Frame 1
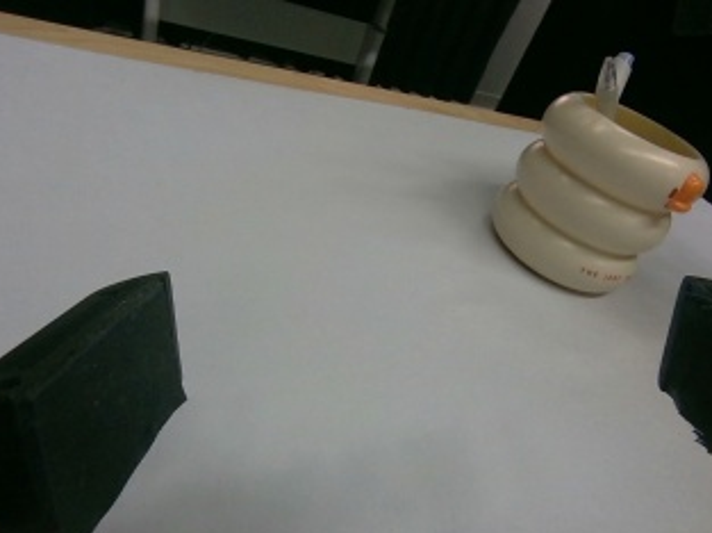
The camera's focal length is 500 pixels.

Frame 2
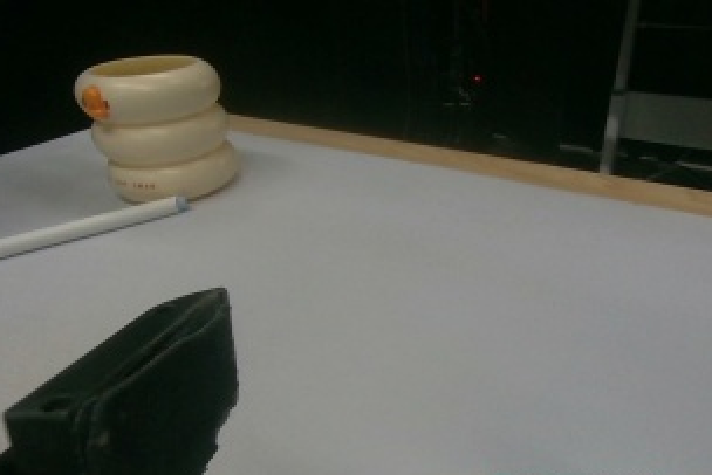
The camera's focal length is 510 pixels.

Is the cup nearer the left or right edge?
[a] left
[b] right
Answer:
[a] left
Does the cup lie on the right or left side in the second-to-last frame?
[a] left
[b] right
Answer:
[b] right
